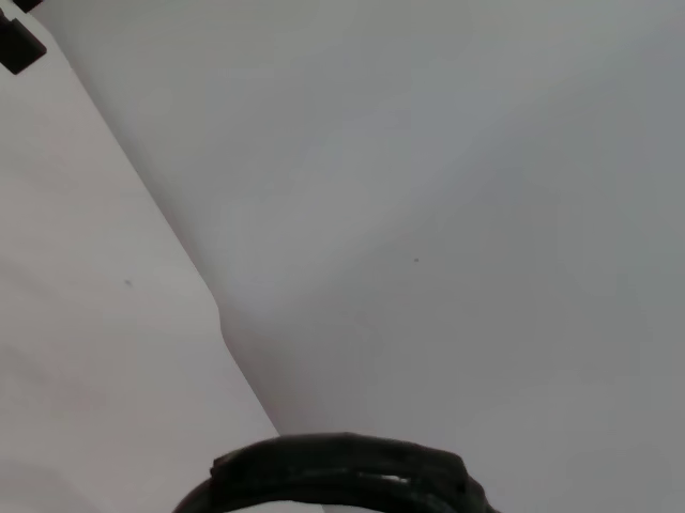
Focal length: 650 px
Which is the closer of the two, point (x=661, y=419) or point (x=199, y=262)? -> point (x=661, y=419)
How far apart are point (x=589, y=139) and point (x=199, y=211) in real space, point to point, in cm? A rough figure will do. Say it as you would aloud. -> thirty-three centimetres
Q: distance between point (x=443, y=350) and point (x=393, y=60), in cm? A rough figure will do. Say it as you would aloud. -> twenty-four centimetres
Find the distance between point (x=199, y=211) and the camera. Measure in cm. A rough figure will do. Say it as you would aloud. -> fifty-nine centimetres
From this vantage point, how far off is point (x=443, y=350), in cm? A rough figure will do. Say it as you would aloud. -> forty-seven centimetres
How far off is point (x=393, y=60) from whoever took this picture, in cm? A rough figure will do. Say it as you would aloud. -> fifty-four centimetres
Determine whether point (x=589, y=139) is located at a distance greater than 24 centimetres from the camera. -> yes
